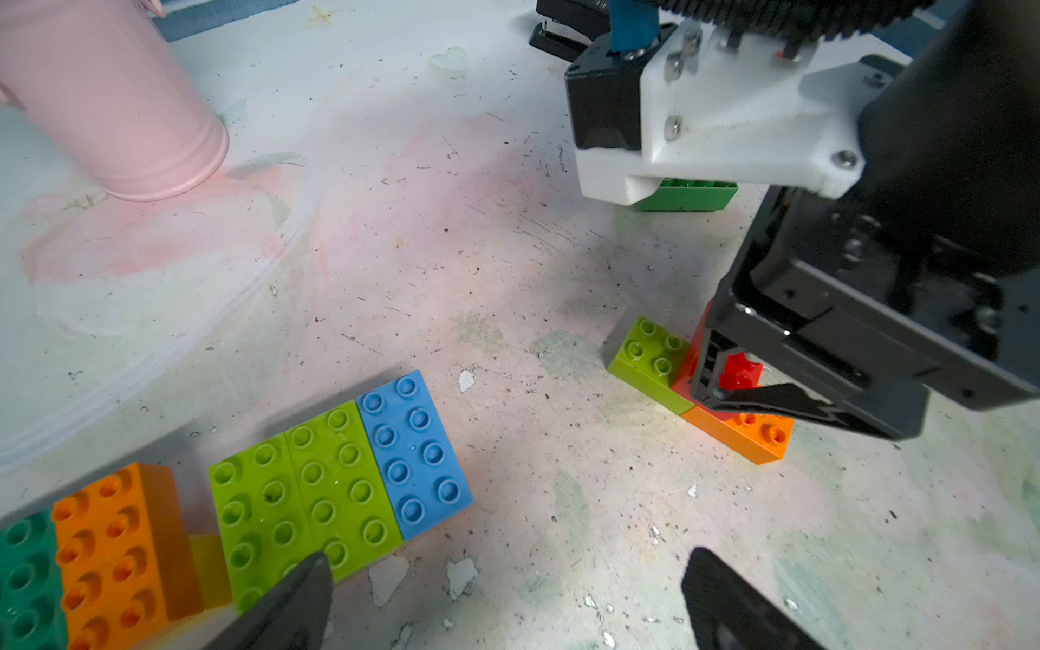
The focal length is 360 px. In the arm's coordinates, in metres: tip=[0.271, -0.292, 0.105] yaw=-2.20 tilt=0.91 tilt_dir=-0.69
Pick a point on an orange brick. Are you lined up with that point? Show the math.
Orange brick: pixel (742, 433)
Where the gripper would land, going straight down: (495, 543)
Error right in the image ~ 0.128 m
Error up in the image ~ 0.047 m
Image right, in the arm's axes = (cos(yaw), sin(yaw)) = (cos(-2.20), sin(-2.20)) = (-0.589, -0.808)
Image up, in the arm's axes = (-sin(yaw), cos(yaw)) = (0.808, -0.589)
Move = error right * image right + error up * image up = 0.128 * (-0.589, -0.808) + 0.047 * (0.808, -0.589) = (-0.037, -0.131) m
New position = tip + move = (0.271, -0.292) + (-0.037, -0.131) = (0.234, -0.423) m
Length of the move = sqrt((-0.037)**2 + (-0.131)**2) = 0.136 m
Lined up (within 0.02 m)? 0.136 >= 0.02, so no
